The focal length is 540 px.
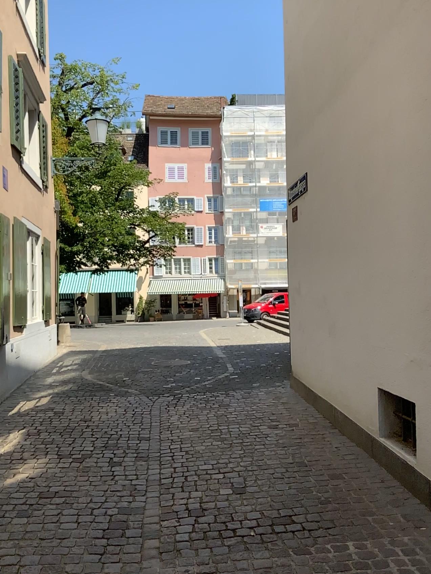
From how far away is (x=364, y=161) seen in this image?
423 centimetres

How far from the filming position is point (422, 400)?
3.33 m

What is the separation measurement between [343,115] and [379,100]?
2.62ft

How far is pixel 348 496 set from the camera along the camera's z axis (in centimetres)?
350

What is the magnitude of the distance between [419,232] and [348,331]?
153 cm

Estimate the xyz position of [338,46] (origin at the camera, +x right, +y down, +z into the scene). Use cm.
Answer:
(107, -209, 472)

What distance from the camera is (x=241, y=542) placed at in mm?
2982

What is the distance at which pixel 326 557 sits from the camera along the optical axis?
2782 mm

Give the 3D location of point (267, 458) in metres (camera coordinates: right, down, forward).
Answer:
(0.41, 1.35, 4.30)

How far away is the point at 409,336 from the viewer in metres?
3.52

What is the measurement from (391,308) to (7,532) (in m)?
2.82

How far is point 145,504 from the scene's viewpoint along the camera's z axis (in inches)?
139

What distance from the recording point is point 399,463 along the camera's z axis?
3.81m

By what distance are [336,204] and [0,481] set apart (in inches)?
141

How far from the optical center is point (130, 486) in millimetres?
3817

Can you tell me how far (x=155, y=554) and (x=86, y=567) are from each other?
1.17ft

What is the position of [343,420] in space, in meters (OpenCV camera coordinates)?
(1.16, 1.21, 4.95)

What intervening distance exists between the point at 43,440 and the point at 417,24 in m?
4.43
